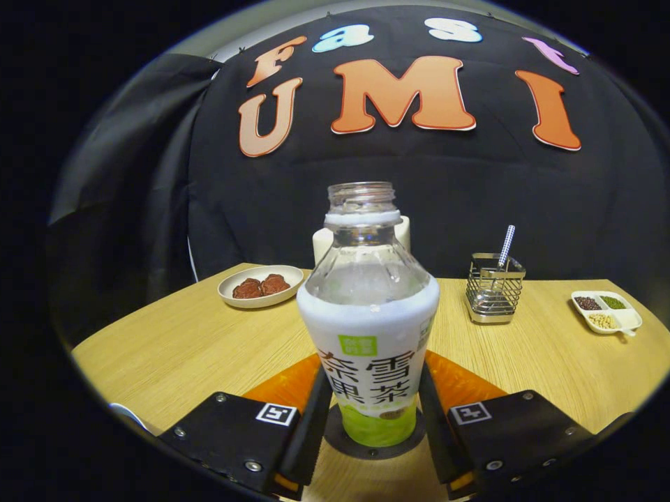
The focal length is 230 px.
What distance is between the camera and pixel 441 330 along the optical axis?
0.883 ft

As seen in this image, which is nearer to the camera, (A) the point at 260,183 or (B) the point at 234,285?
(B) the point at 234,285

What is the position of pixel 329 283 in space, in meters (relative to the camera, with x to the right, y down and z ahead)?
(-0.002, 0.013, 0.080)

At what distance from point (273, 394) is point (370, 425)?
61 mm

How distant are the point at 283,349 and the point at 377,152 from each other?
1.556ft

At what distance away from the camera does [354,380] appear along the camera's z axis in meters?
0.079

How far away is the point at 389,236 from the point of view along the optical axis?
84mm

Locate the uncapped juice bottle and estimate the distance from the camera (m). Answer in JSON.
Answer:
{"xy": [370, 328], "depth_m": 0.066}

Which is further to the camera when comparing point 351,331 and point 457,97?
point 457,97

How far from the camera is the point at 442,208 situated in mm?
440

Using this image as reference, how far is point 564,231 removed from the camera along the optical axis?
31.9cm

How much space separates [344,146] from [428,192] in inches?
9.27

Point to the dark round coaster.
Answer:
(342,438)

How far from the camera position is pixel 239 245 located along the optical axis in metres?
0.761

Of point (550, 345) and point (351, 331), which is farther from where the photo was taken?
point (550, 345)

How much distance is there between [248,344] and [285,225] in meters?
0.433

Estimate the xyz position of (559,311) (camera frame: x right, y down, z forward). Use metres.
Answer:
(0.375, 0.117, 0.233)

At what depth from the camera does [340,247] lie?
3.42 inches

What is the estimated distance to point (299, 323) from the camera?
320mm
